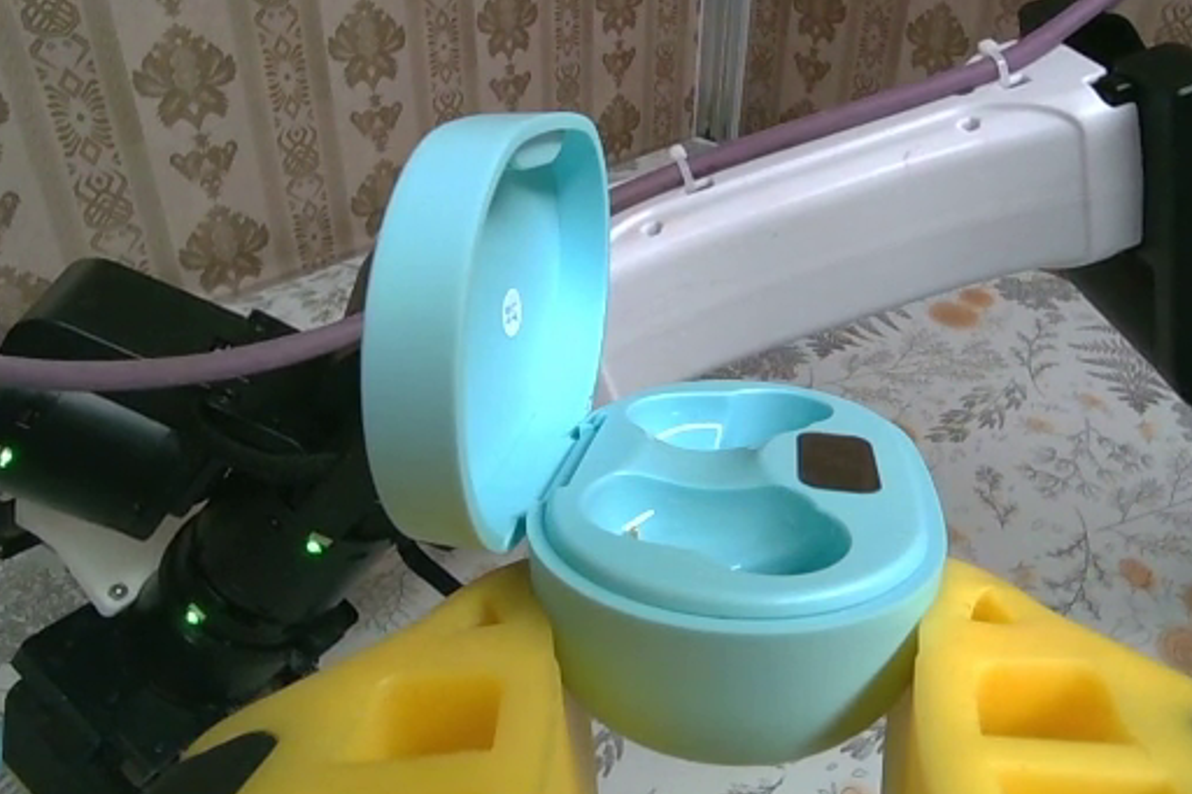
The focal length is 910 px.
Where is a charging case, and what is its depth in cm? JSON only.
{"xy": [739, 539], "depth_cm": 8.7}
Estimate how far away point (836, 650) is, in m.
0.070
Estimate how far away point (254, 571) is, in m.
0.282
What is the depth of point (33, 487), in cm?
24.9
